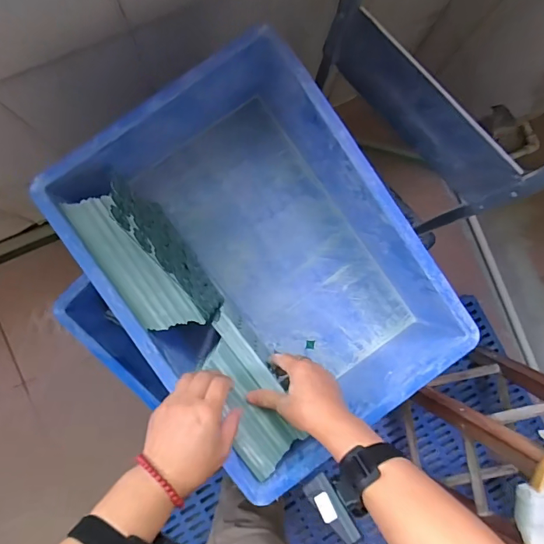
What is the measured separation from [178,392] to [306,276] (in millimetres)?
308

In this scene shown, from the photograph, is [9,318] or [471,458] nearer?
[471,458]

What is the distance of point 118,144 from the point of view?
52.9cm

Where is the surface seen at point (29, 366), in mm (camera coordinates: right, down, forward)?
(-635, 247, 1153)

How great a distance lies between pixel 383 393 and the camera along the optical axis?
55.6 centimetres

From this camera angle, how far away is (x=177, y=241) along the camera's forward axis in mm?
629

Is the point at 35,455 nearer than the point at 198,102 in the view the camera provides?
No

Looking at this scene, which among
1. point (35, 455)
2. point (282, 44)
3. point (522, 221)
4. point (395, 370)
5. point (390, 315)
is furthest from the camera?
point (522, 221)

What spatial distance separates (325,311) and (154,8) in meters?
0.480

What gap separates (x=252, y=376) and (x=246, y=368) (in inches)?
0.49

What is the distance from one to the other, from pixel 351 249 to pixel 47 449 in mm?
958

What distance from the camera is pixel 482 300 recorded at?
47.78 inches

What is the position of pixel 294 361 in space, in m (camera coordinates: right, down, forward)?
(0.027, 0.108, 0.532)

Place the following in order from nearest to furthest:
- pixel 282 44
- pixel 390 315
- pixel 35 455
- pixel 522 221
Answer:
pixel 282 44
pixel 390 315
pixel 35 455
pixel 522 221

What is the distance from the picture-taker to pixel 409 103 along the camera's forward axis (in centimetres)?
61.7

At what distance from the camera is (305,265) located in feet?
2.276

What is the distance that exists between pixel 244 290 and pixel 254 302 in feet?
0.085

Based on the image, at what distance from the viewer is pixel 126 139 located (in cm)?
53.1

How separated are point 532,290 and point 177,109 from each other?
1054 mm

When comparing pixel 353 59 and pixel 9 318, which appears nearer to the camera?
pixel 353 59

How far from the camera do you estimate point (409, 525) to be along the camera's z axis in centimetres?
36.4

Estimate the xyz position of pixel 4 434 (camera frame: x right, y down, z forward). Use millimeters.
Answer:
(-692, 420, 1143)

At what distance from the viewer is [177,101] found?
21.05 inches
